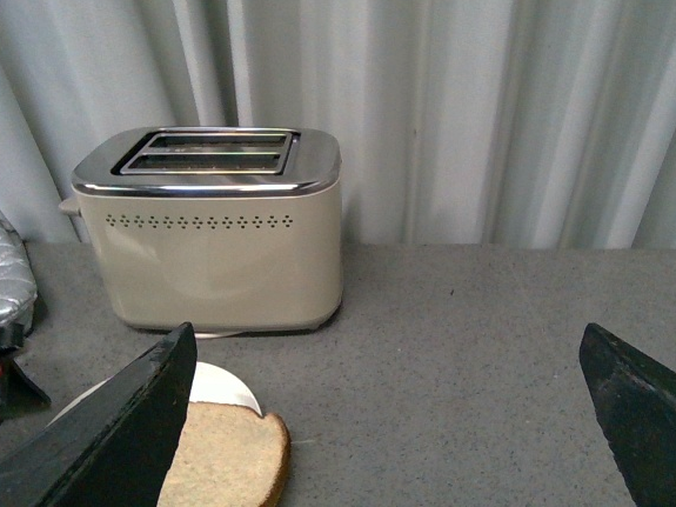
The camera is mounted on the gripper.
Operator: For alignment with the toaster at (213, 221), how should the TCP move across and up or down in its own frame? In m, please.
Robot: left 0.121 m, down 0.131 m
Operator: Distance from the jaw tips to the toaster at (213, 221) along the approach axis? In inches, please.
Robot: 11.3 in
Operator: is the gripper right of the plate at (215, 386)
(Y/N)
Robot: Y
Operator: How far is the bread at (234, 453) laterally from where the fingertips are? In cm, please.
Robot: left 8.8 cm
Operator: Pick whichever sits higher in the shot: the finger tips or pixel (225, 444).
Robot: the finger tips
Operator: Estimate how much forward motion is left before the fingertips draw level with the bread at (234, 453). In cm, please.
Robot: 14.2 cm
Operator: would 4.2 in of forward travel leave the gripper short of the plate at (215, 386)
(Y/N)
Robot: Y
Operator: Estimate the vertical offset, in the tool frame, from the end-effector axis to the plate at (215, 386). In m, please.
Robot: down 0.264 m
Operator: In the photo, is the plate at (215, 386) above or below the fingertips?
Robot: below
